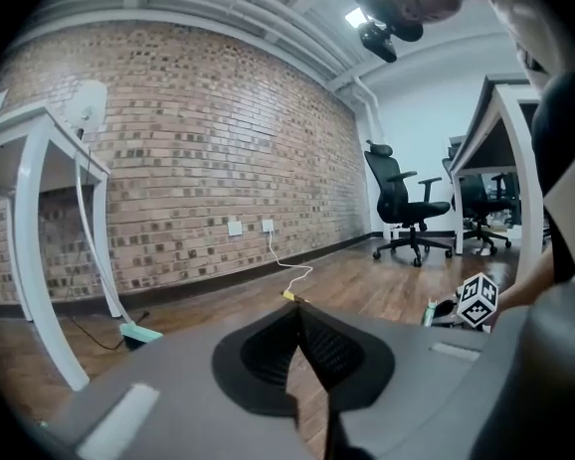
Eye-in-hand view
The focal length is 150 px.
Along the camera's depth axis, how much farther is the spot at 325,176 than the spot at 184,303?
0.884 m more distance.
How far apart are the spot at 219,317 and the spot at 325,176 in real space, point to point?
~1.590 m
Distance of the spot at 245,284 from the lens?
That's 0.968 m.
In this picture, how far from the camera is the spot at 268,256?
Around 1.128 m.
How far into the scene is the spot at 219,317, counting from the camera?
Estimated at 0.588 m.
